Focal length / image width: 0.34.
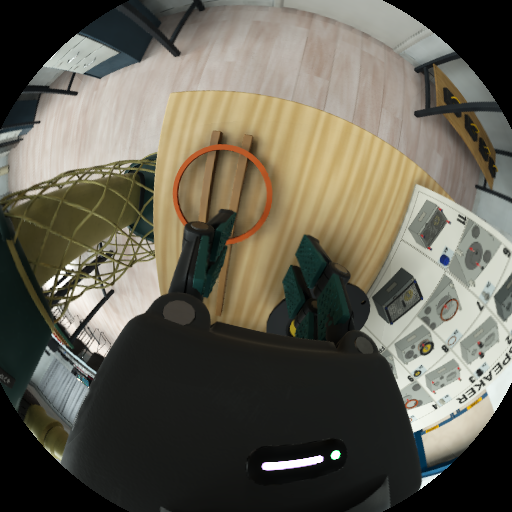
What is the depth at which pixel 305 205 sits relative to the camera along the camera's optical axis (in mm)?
197

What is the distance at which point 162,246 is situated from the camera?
234 mm

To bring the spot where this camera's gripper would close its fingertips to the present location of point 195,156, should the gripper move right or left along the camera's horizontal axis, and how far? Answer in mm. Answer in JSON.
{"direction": "left", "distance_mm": 71}

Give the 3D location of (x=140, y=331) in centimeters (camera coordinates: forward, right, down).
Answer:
(2.7, -2.3, 1.5)

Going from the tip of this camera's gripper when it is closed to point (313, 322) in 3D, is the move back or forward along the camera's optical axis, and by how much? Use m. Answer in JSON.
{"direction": "back", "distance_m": 0.037}

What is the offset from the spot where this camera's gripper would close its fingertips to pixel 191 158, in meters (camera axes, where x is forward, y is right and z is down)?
(0.033, -0.076, -0.112)

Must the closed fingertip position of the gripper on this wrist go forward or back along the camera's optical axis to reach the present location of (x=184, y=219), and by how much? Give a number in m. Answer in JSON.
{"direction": "forward", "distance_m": 0.067}

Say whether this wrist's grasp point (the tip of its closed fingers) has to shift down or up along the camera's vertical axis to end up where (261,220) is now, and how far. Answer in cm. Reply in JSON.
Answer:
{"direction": "up", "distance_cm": 4.3}

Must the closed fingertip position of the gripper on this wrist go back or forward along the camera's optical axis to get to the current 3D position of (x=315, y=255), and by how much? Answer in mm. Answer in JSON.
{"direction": "back", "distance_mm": 23}

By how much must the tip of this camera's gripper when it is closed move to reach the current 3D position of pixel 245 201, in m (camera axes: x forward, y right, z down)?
(0.070, -0.017, -0.068)

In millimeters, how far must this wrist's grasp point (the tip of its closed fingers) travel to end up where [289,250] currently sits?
106

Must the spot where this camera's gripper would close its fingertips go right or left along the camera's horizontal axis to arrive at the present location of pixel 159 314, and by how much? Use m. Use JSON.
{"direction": "left", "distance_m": 0.027}

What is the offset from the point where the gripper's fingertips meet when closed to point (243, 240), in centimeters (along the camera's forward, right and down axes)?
(9.4, -2.0, -2.3)

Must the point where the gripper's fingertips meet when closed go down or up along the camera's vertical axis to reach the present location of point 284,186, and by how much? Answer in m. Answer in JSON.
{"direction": "up", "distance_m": 0.084}

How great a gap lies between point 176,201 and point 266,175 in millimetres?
110

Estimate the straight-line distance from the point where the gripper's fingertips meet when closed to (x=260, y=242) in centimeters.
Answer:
9.6

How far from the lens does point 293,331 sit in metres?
0.216

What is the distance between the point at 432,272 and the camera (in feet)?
0.486

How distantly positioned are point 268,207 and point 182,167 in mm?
110

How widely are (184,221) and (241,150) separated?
0.354 ft
